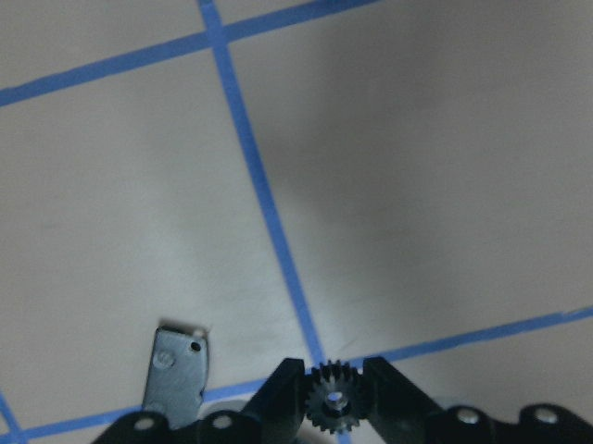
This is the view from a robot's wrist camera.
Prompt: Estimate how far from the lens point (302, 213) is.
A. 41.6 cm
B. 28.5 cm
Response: B

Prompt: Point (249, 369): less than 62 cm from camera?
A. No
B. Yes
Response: B

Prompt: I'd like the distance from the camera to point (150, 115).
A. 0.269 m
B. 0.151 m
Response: A

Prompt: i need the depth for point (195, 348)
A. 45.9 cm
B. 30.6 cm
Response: B

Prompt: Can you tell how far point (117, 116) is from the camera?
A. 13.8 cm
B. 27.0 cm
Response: B

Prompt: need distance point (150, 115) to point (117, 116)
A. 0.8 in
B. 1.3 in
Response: A

